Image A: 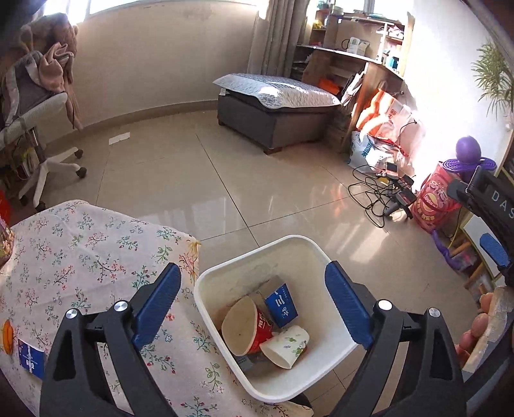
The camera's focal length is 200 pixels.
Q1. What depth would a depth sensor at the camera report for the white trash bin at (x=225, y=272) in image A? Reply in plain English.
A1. Relative to the camera, the white trash bin at (x=225, y=272) in image A sits at a depth of 29.2 cm.

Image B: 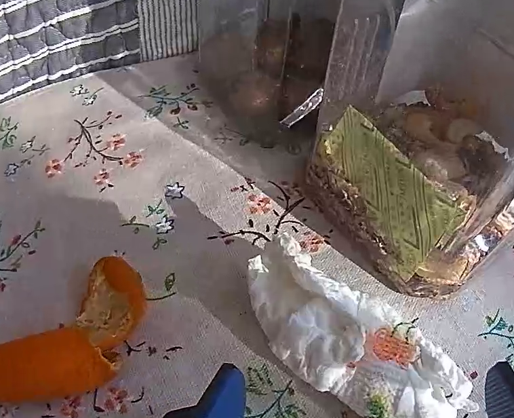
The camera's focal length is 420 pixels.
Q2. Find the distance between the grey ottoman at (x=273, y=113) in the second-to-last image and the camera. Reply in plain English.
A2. The estimated depth of the grey ottoman at (x=273, y=113) in the second-to-last image from the camera is 89.0 cm.

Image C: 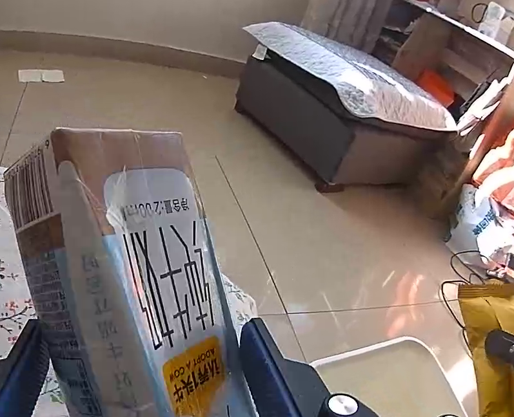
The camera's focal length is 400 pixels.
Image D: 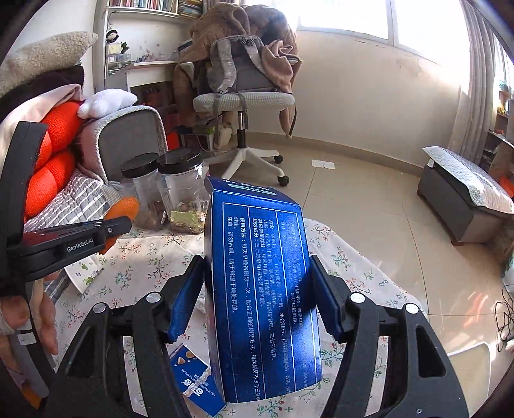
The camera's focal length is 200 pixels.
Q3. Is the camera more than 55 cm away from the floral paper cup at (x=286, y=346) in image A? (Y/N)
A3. N

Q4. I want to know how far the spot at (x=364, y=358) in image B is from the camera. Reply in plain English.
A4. The spot at (x=364, y=358) in image B sits 11.8 cm from the camera.

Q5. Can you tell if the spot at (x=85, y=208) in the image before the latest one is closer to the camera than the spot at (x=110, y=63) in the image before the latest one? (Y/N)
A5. Y

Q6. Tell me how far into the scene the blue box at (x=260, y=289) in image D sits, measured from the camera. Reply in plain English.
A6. Along the camera's viewing axis, the blue box at (x=260, y=289) in image D is 9.2 cm out.

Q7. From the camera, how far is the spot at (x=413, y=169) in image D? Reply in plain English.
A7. The distance from the camera to the spot at (x=413, y=169) in image D is 129.5 cm.

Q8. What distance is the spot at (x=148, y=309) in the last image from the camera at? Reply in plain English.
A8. The spot at (x=148, y=309) in the last image appears at a camera distance of 6.5 cm.

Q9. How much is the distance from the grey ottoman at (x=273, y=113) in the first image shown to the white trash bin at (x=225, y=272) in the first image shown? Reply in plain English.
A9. The distance of the grey ottoman at (x=273, y=113) in the first image shown from the white trash bin at (x=225, y=272) in the first image shown is about 84.6 cm.

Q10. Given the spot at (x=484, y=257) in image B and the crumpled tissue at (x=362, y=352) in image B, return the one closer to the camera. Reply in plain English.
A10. The nearer to the camera, of the spot at (x=484, y=257) in image B and the crumpled tissue at (x=362, y=352) in image B, is the crumpled tissue at (x=362, y=352) in image B.

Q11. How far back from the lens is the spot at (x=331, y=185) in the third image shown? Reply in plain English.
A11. The z-distance from the camera to the spot at (x=331, y=185) in the third image shown is 121.8 cm.

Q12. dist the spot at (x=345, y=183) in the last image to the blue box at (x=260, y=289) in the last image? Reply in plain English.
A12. From the spot at (x=345, y=183) in the last image to the blue box at (x=260, y=289) in the last image it is 118.3 cm.

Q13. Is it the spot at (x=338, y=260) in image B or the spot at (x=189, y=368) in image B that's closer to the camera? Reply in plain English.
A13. Comparing the spot at (x=338, y=260) in image B and the spot at (x=189, y=368) in image B, the smaller distance from the camera belongs to the spot at (x=189, y=368) in image B.

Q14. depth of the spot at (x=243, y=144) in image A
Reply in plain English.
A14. The camera's distance to the spot at (x=243, y=144) in image A comes out to 112.1 cm.

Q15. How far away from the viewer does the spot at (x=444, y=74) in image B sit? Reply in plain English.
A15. The distance from the camera to the spot at (x=444, y=74) in image B is 10.6 cm.

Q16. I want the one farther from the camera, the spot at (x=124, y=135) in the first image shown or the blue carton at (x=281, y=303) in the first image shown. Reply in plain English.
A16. Looking at the spot at (x=124, y=135) in the first image shown and the blue carton at (x=281, y=303) in the first image shown, the one further back is the spot at (x=124, y=135) in the first image shown.

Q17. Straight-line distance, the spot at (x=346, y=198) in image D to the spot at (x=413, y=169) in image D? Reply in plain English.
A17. The distance of the spot at (x=346, y=198) in image D from the spot at (x=413, y=169) in image D is about 96.3 cm.

